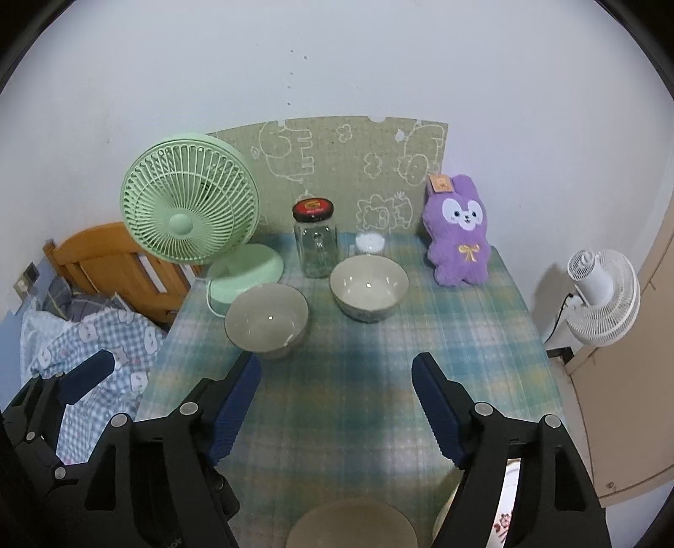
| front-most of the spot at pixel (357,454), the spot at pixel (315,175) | the spot at pixel (357,454) |
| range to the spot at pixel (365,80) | 347 mm |
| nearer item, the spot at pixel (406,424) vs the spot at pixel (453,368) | the spot at pixel (406,424) |
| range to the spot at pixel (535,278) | 645 mm |
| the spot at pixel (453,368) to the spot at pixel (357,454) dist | 190 mm |
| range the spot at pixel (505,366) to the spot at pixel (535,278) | 493 mm |
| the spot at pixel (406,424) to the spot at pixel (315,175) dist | 472 mm |
